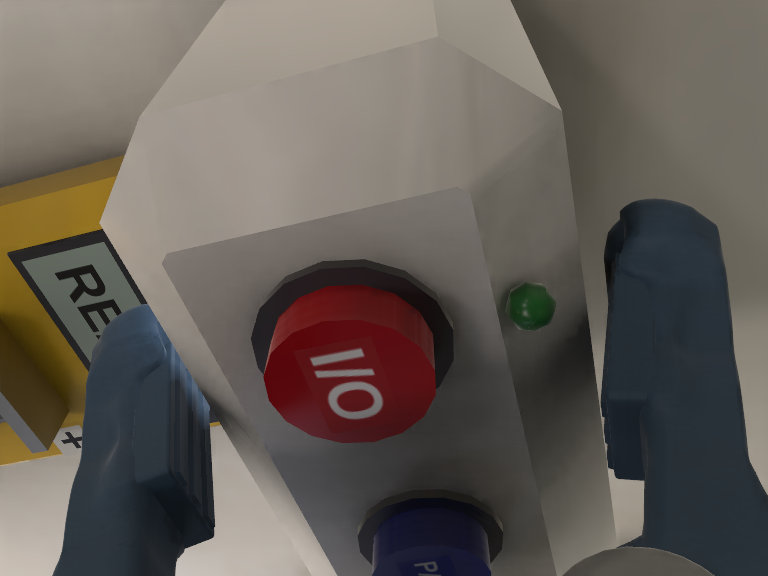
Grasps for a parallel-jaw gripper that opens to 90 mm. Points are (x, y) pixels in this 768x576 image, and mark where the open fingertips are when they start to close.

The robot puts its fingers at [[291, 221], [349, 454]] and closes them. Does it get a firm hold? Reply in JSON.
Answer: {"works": true}

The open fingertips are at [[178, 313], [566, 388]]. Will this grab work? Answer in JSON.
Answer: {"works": false, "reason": "blocked"}

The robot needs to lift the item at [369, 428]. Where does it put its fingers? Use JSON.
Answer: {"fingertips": [[327, 230], [374, 444]]}

